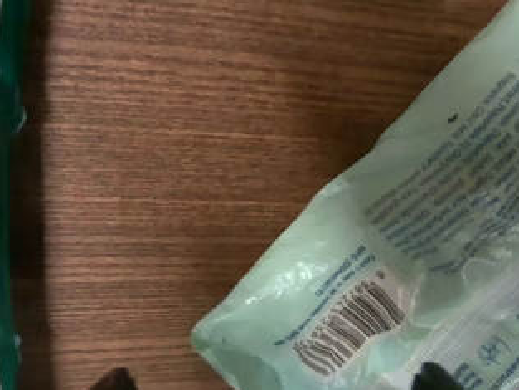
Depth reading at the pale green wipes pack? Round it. 11 centimeters
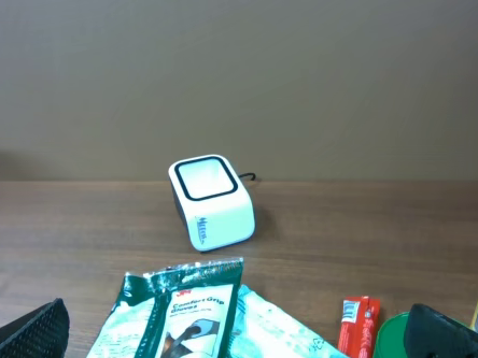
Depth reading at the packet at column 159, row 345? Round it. 29 centimeters
